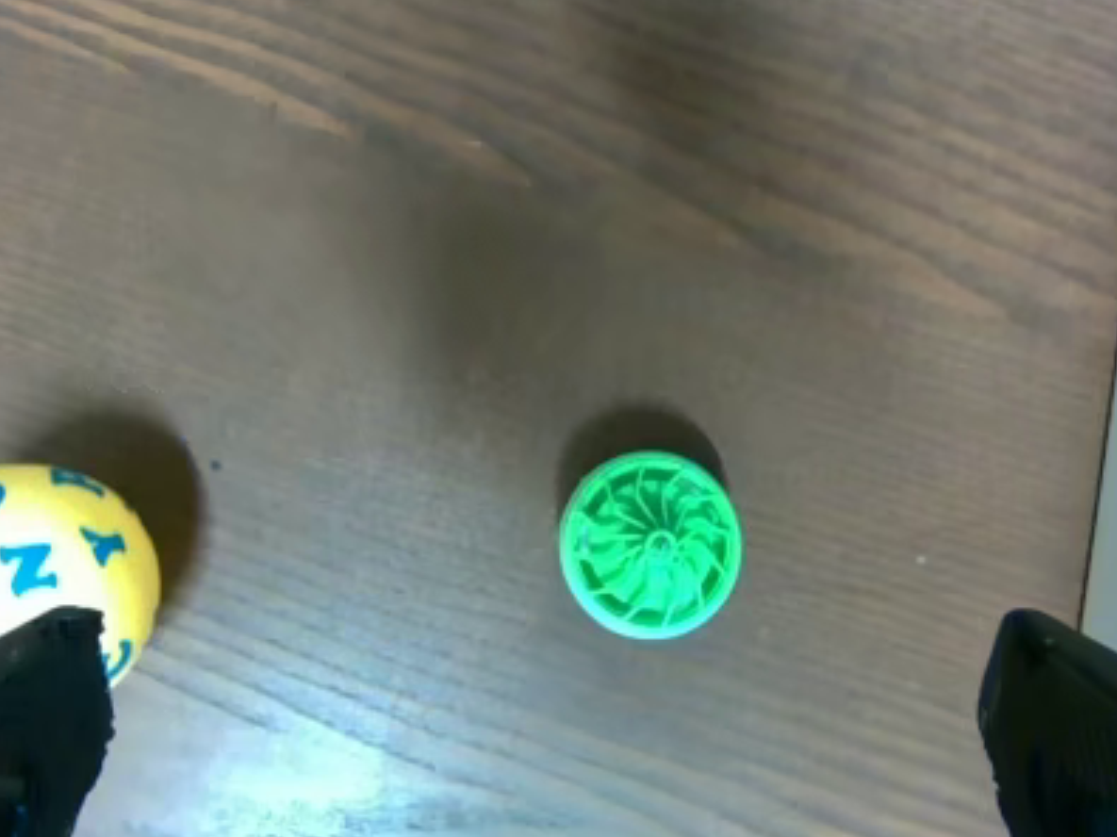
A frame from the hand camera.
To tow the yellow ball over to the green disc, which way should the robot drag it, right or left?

Right.

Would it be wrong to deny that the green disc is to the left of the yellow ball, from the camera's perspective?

No.

